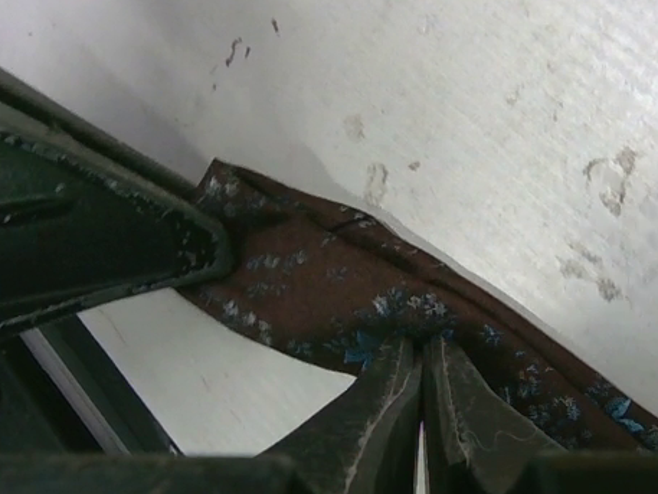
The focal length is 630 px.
From the camera's point of view, which is nearer: the spot at (314,346) or the spot at (637,10)? Tell me briefly.

The spot at (637,10) is closer to the camera.

From the camera, how far is the spot at (657,226)? Report lengths in cm. Tell me briefly.

About 12.5 centimeters from the camera.

Depth reading at the spot at (248,183)? Report lengths in cm. Tell me briefly.

I'd say 16.7 centimeters.

What's the range from the camera to the spot at (409,223)? Report lengths in cm. Tell me briefly.

15.9 centimeters from the camera.

Please compute the straight-line distance between the spot at (657,226) and the spot at (248,183). Report lengths in cm. Tell me briefly.

Around 10.0 centimeters, point to point.

Tell me if the spot at (449,406) is beyond 16 centimeters from the camera. Write 1 for yes and 0 for no.

0

